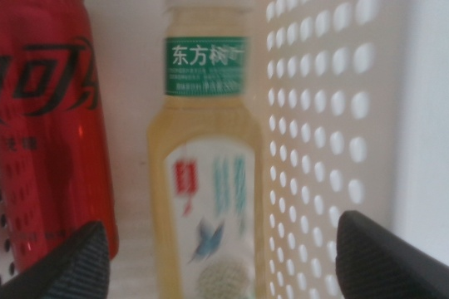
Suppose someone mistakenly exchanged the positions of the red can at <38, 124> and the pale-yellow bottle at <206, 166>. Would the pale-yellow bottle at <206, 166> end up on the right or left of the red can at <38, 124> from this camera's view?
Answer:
left
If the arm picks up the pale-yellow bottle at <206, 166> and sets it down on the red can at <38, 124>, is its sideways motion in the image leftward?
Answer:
yes
